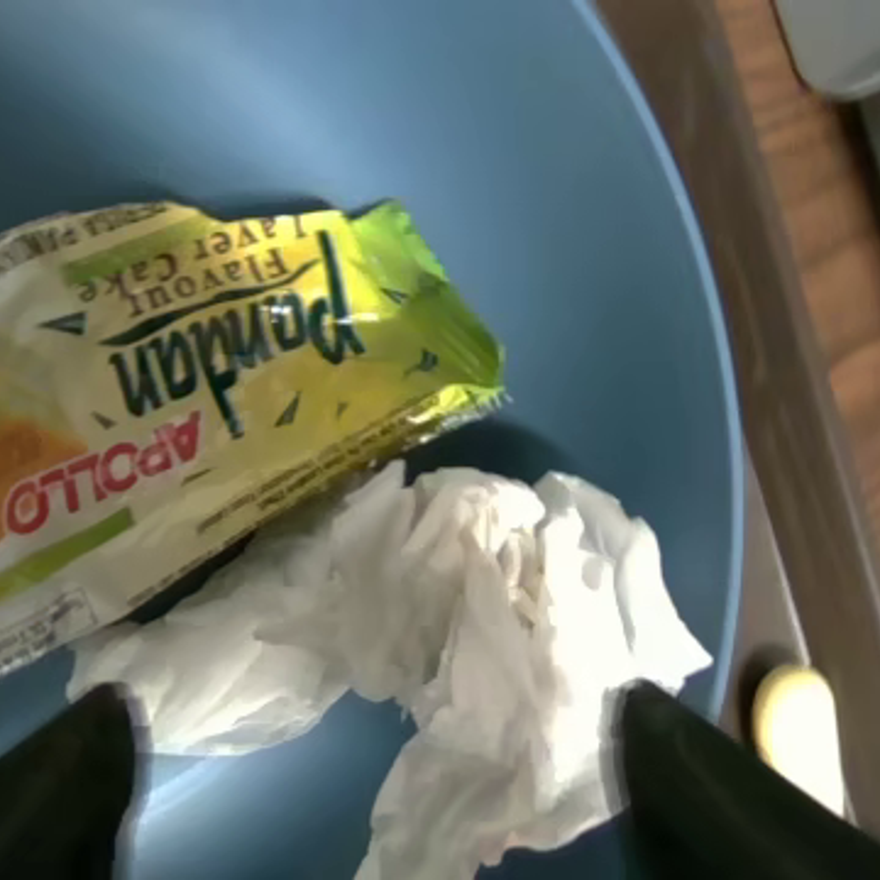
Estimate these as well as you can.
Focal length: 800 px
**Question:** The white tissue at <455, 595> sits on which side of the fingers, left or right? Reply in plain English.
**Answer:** To grasp the white tissue at <455, 595>, the jaws have to slide right.

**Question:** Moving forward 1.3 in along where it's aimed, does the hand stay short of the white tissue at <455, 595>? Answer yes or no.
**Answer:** No

